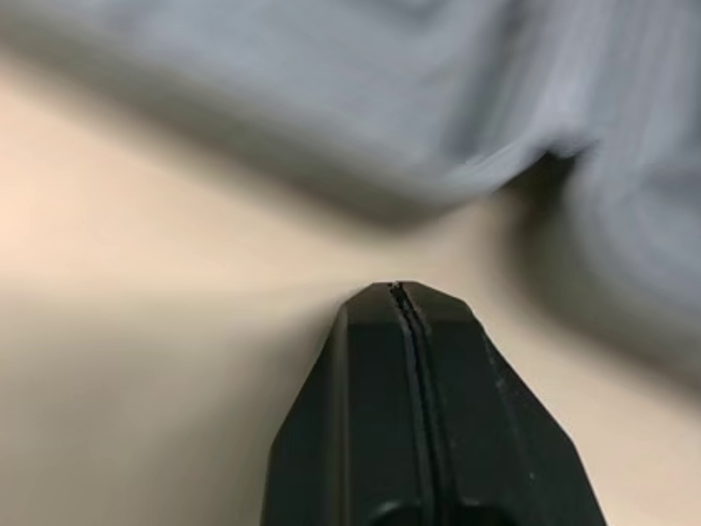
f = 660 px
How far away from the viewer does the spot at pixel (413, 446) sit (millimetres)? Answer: 63 mm
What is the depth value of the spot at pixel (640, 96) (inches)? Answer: 4.0 in
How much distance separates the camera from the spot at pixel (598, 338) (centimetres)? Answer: 10.4 cm
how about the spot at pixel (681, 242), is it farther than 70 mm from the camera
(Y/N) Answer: Y
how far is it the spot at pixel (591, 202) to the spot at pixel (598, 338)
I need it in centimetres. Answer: 2.3 cm
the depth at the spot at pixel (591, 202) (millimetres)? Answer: 93 mm
